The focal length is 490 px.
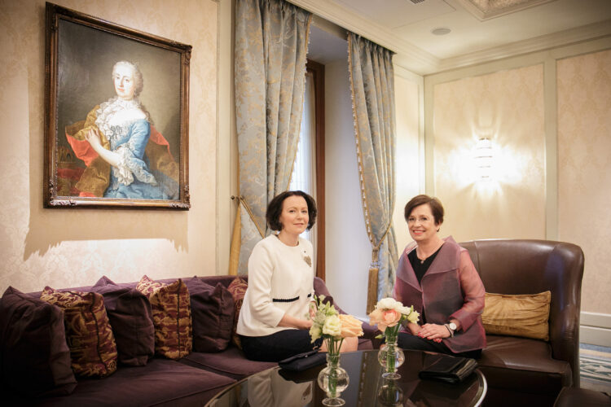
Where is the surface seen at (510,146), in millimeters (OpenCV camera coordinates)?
(2185, -613, 5199)

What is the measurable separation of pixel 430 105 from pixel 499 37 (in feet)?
3.53

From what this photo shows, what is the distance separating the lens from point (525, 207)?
5.07 m

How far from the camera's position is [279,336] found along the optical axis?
2424 millimetres

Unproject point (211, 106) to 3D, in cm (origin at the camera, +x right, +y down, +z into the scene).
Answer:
(-64, -67, 334)

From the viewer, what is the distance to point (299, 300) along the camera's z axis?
102 inches

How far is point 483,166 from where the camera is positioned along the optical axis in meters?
5.28

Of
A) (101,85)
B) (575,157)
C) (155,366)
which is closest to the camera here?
(155,366)

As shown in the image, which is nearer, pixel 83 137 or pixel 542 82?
pixel 83 137

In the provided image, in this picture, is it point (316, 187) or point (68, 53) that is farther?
point (316, 187)

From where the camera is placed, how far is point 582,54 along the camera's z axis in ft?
15.6

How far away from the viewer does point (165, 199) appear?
303cm

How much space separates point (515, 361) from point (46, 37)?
2.90 metres

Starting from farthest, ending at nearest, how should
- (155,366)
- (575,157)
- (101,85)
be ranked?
(575,157)
(101,85)
(155,366)

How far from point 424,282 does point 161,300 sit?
4.48 ft

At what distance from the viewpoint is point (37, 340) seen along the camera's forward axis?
1863mm

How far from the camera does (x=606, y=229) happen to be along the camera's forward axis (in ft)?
15.1

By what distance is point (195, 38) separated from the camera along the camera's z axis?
10.7ft

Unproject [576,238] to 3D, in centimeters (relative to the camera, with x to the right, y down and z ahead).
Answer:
(264, 34, 475)

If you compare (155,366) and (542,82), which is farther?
(542,82)

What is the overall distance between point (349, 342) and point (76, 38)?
2177 millimetres

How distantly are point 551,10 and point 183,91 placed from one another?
3367 mm

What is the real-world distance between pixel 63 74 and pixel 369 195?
2948 millimetres
